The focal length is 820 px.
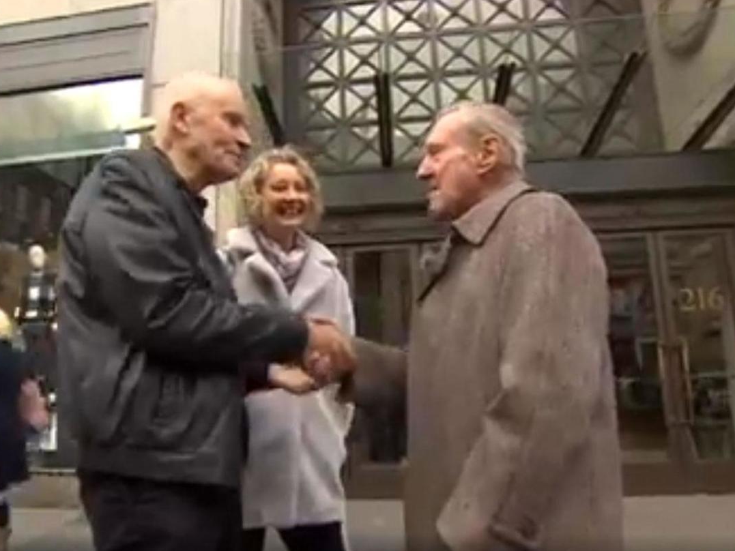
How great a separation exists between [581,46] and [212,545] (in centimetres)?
783

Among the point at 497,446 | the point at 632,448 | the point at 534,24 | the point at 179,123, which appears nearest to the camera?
the point at 497,446

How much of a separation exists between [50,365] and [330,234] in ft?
10.2

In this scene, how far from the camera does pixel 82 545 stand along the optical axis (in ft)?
11.6

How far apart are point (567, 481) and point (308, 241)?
1192mm

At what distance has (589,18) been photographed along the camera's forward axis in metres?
9.13

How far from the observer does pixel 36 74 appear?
7.39 meters

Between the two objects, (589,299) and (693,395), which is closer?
(589,299)

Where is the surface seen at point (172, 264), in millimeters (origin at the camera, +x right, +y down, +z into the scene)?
(-402, -23, 1677)

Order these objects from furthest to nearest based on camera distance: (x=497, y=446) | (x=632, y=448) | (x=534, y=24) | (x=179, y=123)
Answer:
(x=534, y=24), (x=632, y=448), (x=179, y=123), (x=497, y=446)

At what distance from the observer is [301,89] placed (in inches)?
339

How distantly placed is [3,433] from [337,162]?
4779mm

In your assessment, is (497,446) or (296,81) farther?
(296,81)

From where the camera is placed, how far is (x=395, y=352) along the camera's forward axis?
2.31 metres

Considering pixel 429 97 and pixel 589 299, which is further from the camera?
pixel 429 97

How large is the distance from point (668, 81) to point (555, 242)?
7269 mm

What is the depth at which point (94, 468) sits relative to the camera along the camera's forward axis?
5.38ft

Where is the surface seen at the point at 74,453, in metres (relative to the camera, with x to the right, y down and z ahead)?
(-0.63, 0.39, 1.76)

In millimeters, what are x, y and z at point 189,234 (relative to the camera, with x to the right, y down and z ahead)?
(-384, -88, 1756)

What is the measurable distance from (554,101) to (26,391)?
6019mm

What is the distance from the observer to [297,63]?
8.54m

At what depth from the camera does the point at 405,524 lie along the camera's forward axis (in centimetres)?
201

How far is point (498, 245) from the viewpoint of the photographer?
5.89 ft
